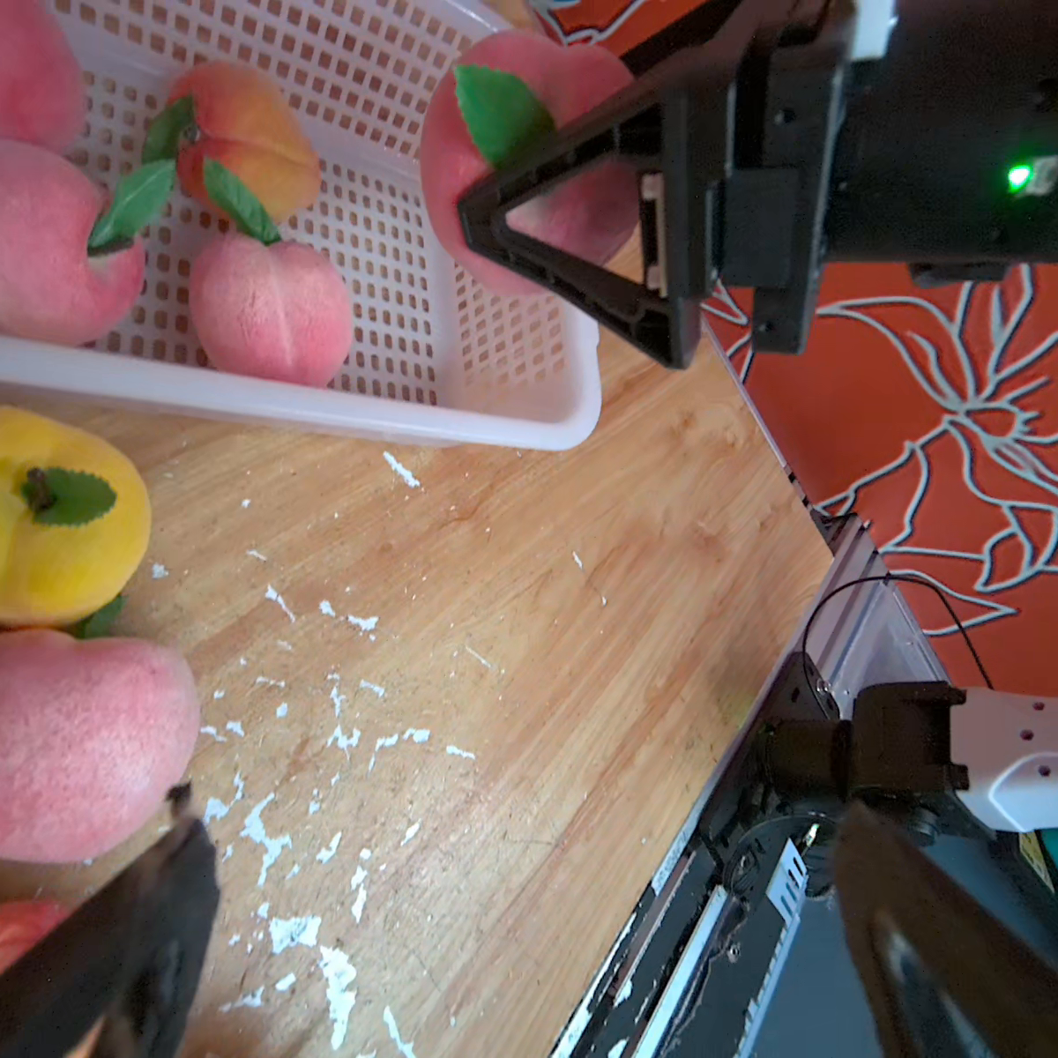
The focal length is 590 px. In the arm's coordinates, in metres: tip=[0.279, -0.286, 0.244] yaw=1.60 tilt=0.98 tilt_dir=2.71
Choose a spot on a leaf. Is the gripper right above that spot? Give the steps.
Leaf: pixel (506, 115)
Going straight down, the gripper lands at: (239, 791)
Gap right in the picture ~ 0.006 m
Gap up in the picture ~ 0.168 m
Picture right, in the arm's axes = (cos(yaw), sin(yaw)) = (cos(1.60), sin(1.60)) = (-0.029, 1.000)
Picture up, in the arm's axes = (-sin(yaw), cos(yaw)) = (-1.000, -0.029)
Move = gap right * picture right + gap up * picture up = 0.006 * (-0.029, 1.000) + 0.168 * (-1.000, -0.029) = (-0.168, 0.001) m
New position = tip + move = (0.279, -0.286) + (-0.168, 0.001) = (0.111, -0.285) m
Distance to move = sqrt((-0.168)**2 + 0.001**2) = 0.168 m
Lined up (within 0.02 m)? 0.168 >= 0.02, so no
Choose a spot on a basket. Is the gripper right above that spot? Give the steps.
Basket: pixel (511, 380)
Going straight down, the gripper lands at: (239, 791)
Gap right in the picture ~ 0.109 m
Gap up in the picture ~ 0.208 m
Picture right, in the arm's axes = (cos(yaw), sin(yaw)) = (cos(1.60), sin(1.60)) = (-0.029, 1.000)
Picture up, in the arm's axes = (-sin(yaw), cos(yaw)) = (-1.000, -0.029)
Move = gap right * picture right + gap up * picture up = 0.109 * (-0.029, 1.000) + 0.208 * (-1.000, -0.029) = (-0.211, 0.103) m
New position = tip + move = (0.279, -0.286) + (-0.211, 0.103) = (0.068, -0.183) m
Distance to move = sqrt((-0.211)**2 + 0.103**2) = 0.235 m
Lined up (within 0.02 m)? 0.235 >= 0.02, so no
